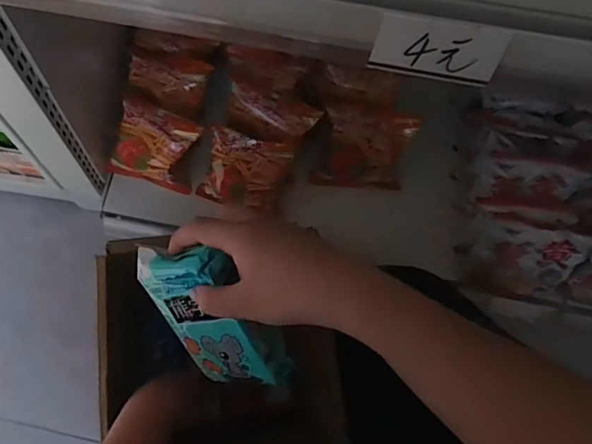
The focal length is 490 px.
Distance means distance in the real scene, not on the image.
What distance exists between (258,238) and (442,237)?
0.53 meters

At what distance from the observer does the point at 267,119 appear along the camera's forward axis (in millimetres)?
723

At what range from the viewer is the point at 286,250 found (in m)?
0.38

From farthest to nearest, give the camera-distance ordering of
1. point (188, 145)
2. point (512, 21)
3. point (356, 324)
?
1. point (188, 145)
2. point (356, 324)
3. point (512, 21)

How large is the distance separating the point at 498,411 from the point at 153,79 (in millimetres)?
604

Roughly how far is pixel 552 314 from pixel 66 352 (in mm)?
776

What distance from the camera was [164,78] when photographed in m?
0.72

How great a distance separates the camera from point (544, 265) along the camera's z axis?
75.3 cm

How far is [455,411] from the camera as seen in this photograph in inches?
15.21

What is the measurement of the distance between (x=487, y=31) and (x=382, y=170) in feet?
1.46

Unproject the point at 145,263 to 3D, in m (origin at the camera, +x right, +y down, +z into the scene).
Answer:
(-0.137, 0.037, 0.433)

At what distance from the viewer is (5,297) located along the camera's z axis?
0.80 meters

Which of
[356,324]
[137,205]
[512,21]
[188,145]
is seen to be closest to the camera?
[512,21]

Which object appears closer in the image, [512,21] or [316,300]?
[512,21]

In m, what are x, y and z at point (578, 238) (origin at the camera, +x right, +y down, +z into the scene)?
(0.360, 0.017, 0.726)

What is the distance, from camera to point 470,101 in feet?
2.69

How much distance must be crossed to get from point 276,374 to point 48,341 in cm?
53.8

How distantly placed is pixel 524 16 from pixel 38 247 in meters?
0.81

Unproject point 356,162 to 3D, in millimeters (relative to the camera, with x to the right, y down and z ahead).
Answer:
(86, -90, 756)

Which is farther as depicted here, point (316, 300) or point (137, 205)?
point (137, 205)

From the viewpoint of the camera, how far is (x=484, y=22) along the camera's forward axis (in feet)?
1.00

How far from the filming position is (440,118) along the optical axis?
837 mm

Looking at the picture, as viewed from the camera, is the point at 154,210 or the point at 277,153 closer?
the point at 277,153
